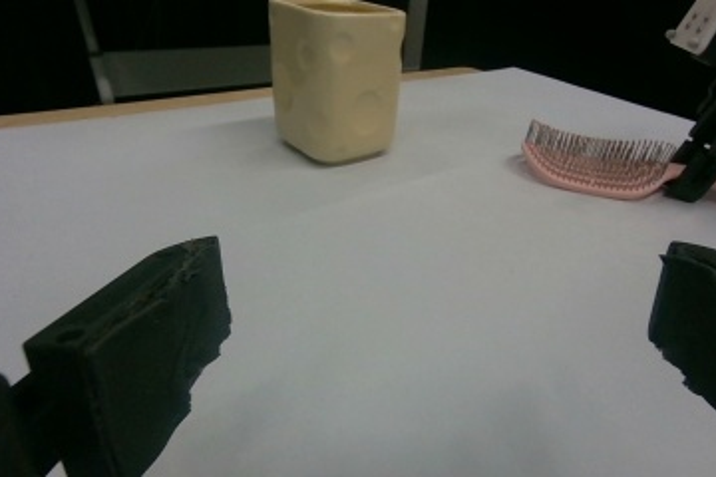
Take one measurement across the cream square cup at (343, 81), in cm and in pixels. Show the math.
Actual size ≈ 9.7 cm
Edges: (273, 81), (398, 81)
Size in the image = 398 − 273 = 125 px
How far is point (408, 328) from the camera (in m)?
0.20
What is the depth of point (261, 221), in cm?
26.7
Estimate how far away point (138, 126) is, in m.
0.37
